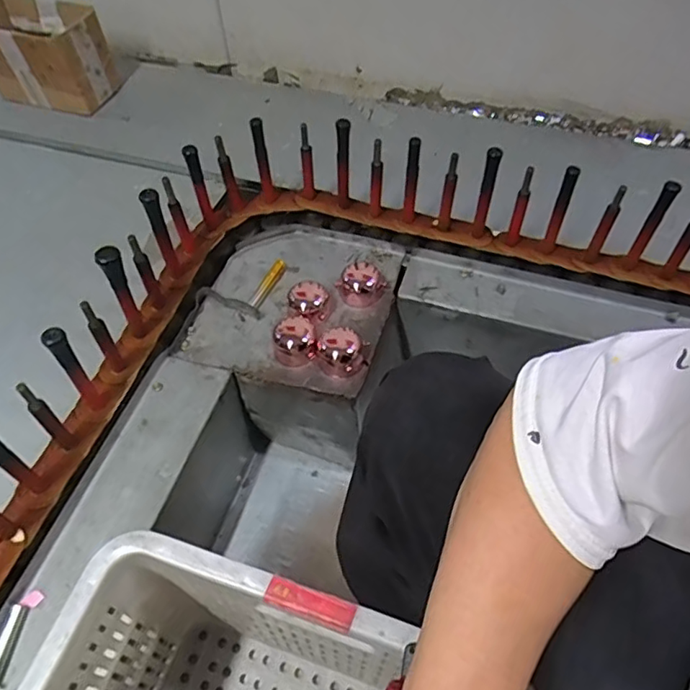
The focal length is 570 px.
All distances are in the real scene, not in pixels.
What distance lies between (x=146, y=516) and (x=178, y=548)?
161mm

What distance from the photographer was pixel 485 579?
0.982 ft

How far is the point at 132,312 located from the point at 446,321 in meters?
0.408

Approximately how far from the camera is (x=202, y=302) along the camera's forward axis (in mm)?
759

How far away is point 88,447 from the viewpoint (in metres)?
0.637

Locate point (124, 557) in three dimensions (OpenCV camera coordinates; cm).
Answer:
(-17.8, 17.2, 46.7)

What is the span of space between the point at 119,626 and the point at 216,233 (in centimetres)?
51.0

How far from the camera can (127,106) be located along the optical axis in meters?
1.039

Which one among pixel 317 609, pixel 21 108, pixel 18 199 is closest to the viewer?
pixel 317 609

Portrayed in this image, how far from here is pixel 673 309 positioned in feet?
2.411

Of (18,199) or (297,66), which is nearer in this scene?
(18,199)

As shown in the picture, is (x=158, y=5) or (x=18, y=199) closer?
(x=18, y=199)

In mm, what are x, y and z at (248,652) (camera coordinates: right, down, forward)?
(-114, 361, 685)

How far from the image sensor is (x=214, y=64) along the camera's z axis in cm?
111.9

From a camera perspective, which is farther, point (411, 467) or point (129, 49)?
point (129, 49)

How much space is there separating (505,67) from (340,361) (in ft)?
2.175

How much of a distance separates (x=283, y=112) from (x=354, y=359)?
0.517 meters

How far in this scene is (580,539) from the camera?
0.949 ft

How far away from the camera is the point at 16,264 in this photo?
83.0 centimetres

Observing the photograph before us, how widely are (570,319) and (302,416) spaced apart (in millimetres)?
375

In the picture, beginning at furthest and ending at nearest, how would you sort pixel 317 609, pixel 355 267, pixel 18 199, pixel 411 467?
pixel 18 199 > pixel 355 267 > pixel 317 609 > pixel 411 467

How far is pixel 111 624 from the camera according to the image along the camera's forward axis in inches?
19.39

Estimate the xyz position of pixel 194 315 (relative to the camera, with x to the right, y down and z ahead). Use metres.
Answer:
(-0.200, -0.040, 0.752)
